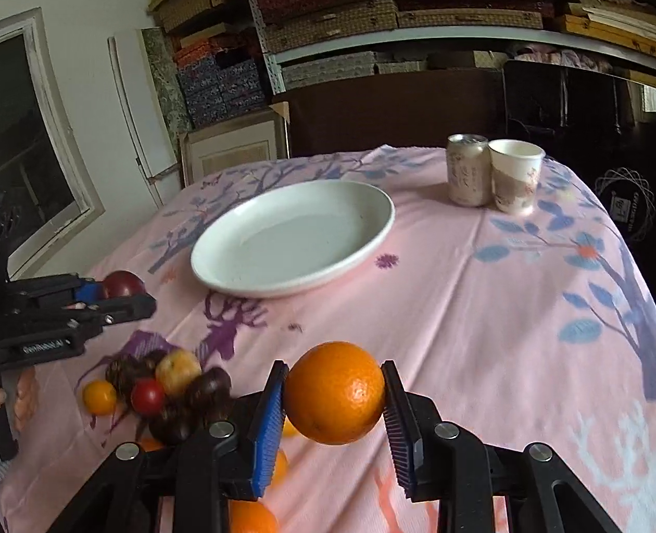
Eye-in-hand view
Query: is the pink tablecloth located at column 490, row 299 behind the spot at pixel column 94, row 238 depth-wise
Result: No.
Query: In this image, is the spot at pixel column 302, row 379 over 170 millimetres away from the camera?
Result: No.
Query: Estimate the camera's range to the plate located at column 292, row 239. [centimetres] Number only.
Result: 41.7
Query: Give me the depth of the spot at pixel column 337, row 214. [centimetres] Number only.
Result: 44.3
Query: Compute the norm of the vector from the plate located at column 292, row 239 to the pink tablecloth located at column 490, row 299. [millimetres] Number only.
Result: 256
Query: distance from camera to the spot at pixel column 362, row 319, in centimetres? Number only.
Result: 28.2
